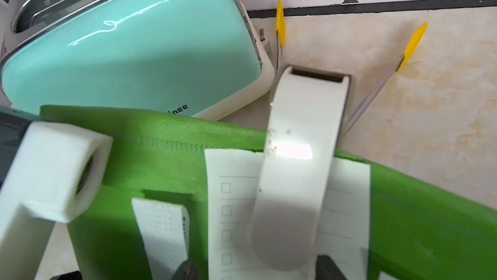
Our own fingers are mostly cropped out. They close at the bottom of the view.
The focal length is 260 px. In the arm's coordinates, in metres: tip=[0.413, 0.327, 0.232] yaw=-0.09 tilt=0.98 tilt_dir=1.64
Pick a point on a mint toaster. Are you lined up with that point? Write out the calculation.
Mint toaster: pixel (129, 29)
Spot straight below the gripper: (301, 278)
Offset right in the image ≈ -0.124 m
Offset up in the image ≈ 0.177 m
Image right, in the arm's axes = (cos(yaw), sin(yaw)) = (cos(-0.09), sin(-0.09)) = (0.996, -0.090)
Image up, in the arm's axes = (-sin(yaw), cos(yaw)) = (0.090, 0.996)
Move = offset right × image right + offset up × image up = -0.124 × (0.996, -0.090) + 0.177 × (0.090, 0.996) = (-0.108, 0.187) m
Goal = tip + move = (0.413, 0.327) + (-0.108, 0.187) = (0.305, 0.514) m
Length of the move = √((-0.108)² + 0.187²) = 0.216 m
Lined up (within 0.02 m)? 0.216 ≥ 0.02, so no
